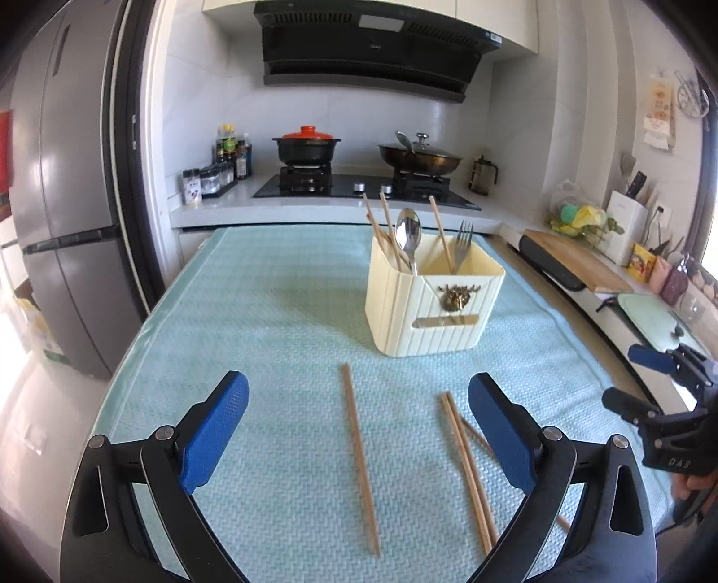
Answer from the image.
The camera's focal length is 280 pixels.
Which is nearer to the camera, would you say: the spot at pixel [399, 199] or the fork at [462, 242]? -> the fork at [462, 242]
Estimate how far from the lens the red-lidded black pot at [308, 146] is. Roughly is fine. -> about 82 centimetres
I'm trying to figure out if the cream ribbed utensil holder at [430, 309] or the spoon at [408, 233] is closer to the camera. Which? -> the cream ribbed utensil holder
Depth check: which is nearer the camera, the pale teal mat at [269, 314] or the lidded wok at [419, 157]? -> the pale teal mat
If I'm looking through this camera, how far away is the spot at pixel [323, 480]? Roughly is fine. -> about 22 centimetres
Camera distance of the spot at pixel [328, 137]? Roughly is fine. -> about 85 centimetres
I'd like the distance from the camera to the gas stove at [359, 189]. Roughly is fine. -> about 83 centimetres
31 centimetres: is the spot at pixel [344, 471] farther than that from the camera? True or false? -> false
